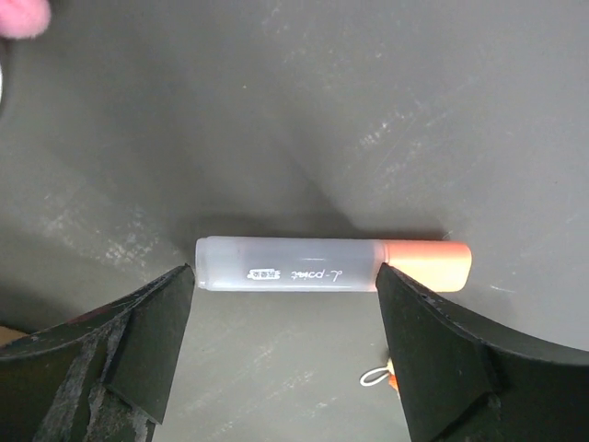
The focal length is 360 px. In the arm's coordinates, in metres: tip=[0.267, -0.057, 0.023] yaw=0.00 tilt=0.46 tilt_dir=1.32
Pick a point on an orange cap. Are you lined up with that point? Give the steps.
Orange cap: pixel (438, 264)
Spot straight below the gripper: (285, 273)
Gap right in the image ≈ 0.066 m
Gap up in the image ≈ 0.000 m
Image right, in the arm's axes = (cos(yaw), sin(yaw)) = (cos(0.00), sin(0.00)) = (1.000, 0.000)
Image up, in the arm's axes = (-sin(yaw), cos(yaw)) = (0.000, 1.000)
Move = gap right × image right + gap up × image up = 0.066 × (1.000, 0.000) + 0.000 × (0.000, 1.000) = (0.066, 0.000) m
Target = tip + move = (0.267, -0.057) + (0.066, 0.000) = (0.333, -0.057) m
Length of the move = √(0.066² + 0.000²) = 0.066 m
Lined up (within 0.02 m)? 0.066 ≥ 0.02, so no
